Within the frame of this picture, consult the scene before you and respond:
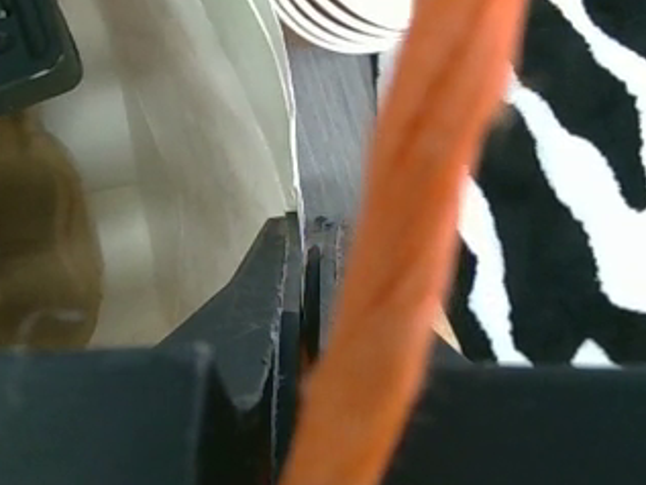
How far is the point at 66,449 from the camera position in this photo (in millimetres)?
34

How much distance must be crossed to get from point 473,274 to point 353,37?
174mm

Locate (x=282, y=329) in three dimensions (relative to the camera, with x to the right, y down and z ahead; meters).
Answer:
(-0.005, 0.010, 0.097)

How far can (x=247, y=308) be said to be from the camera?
0.10m

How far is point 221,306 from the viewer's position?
0.10 metres

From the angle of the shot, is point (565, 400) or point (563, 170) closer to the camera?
point (565, 400)

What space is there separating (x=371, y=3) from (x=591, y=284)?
0.618 feet

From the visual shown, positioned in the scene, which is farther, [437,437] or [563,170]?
[563,170]

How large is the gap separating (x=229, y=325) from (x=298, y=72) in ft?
1.07

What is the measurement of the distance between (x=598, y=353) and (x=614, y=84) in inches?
5.11

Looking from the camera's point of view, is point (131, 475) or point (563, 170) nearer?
point (131, 475)

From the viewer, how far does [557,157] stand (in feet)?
1.25

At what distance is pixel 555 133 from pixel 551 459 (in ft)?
1.20

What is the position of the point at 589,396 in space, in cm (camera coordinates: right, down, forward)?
(1.1, 0.7, 3.5)

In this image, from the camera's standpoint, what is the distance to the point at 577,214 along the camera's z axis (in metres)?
0.38

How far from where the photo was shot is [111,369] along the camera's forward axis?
0.04m

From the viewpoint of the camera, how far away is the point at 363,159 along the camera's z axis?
1.401ft

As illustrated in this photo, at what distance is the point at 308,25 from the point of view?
299mm

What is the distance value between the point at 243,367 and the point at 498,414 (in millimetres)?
50

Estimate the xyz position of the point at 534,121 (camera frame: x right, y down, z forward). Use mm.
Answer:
(104, -59, 385)

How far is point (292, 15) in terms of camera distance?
29.8cm
